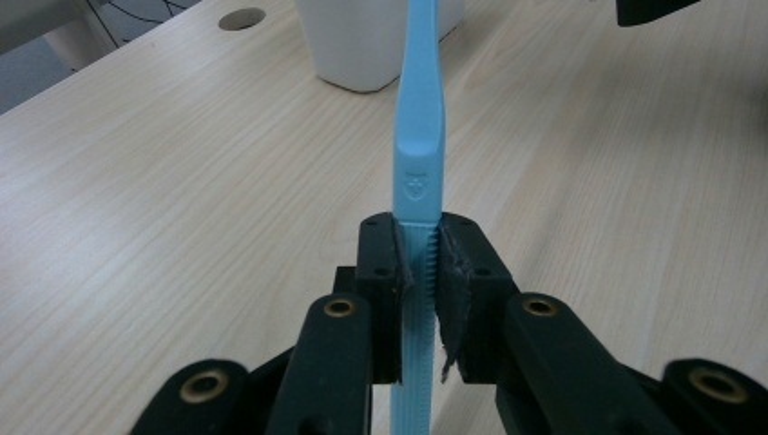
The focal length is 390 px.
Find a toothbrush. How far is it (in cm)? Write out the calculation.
Position in the image: (419, 113)
Endpoints: (393, 216), (438, 218)
Size in pixels = sqrt((438 - 393)^2 + (218 - 216)^2) = 45 px
Physical size ≈ 1.0 cm
Depth = focal length * physical size / size in pixels = 390 * 1.0 / 45 = 8.7 cm
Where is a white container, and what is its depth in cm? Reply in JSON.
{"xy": [354, 28], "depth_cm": 25.5}
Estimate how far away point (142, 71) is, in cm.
35.4
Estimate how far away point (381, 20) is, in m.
0.26
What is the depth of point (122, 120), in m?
0.31
